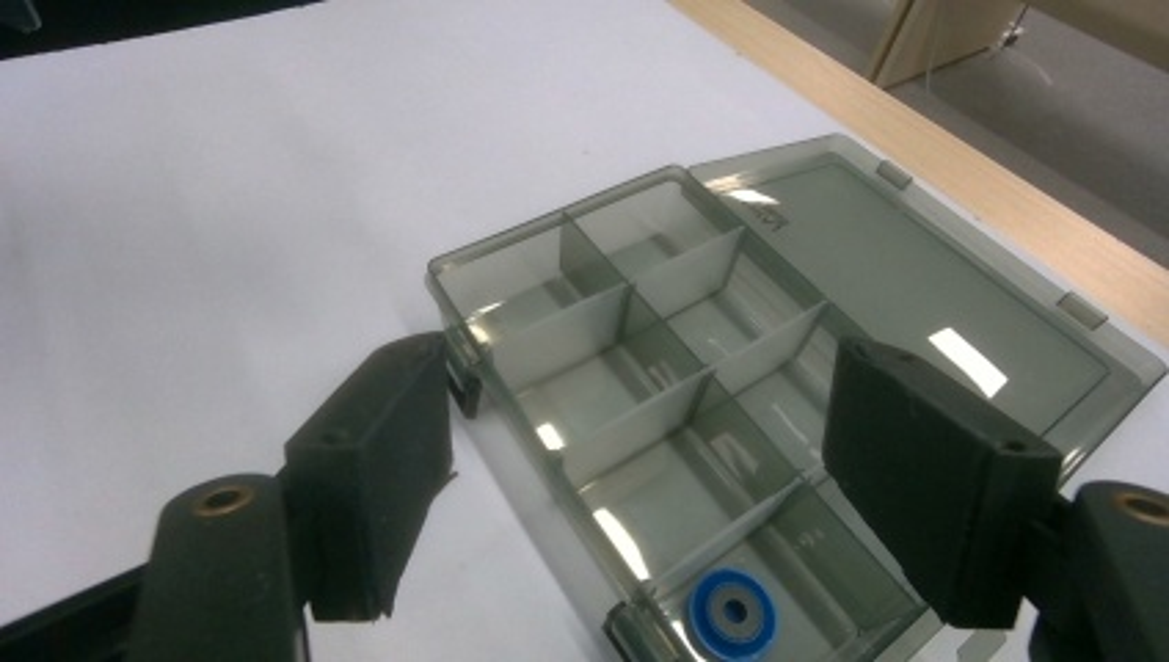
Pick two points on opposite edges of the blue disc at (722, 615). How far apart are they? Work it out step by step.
Real size ≈ 2.9 cm
Edges: (687, 615), (776, 615)
Apparent size = 776 − 687 = 89 px
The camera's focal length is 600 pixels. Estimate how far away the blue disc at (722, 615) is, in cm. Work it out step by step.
Depth = focal length × real size ÷ apparent size = 600 × 2.9 ÷ 89 = 19.6 cm
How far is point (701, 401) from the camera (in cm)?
22.7
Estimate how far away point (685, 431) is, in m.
0.243
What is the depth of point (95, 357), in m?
0.246
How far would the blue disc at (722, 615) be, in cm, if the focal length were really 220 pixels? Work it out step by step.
Depth = focal length × real size ÷ apparent size = 220 × 2.9 ÷ 89 = 7.2 cm
